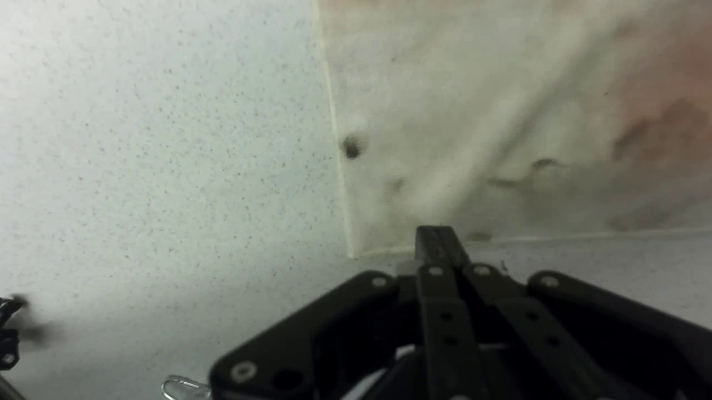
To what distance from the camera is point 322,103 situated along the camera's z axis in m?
0.255

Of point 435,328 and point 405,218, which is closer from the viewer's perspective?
point 435,328

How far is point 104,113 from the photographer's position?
27.4 centimetres

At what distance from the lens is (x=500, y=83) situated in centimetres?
23.7

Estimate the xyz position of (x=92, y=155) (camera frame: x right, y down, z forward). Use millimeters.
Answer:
(-189, -33, 290)

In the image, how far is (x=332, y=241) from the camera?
0.305 meters

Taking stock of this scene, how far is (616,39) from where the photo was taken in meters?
0.216

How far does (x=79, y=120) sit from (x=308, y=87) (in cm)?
16.3

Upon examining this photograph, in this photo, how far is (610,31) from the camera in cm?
21.5

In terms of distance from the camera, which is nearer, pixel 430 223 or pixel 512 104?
pixel 512 104

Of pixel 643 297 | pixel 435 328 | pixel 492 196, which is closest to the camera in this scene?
pixel 435 328

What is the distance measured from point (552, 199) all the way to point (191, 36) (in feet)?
0.821

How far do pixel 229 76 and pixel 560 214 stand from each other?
234mm

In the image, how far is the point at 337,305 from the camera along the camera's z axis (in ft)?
0.355

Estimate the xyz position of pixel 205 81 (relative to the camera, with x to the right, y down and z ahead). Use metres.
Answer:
(-0.095, -0.075, 0.256)

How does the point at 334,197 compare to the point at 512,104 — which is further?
the point at 334,197

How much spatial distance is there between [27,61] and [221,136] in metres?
0.132

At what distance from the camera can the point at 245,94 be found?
257 mm

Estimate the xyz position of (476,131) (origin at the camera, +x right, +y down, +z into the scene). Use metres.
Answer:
(0.074, -0.043, 0.255)

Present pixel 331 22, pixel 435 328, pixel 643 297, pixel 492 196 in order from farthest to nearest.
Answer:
1. pixel 643 297
2. pixel 492 196
3. pixel 331 22
4. pixel 435 328

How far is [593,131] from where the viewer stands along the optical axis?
0.246 m

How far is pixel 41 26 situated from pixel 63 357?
1.033 feet

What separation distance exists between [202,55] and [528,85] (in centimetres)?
19.4
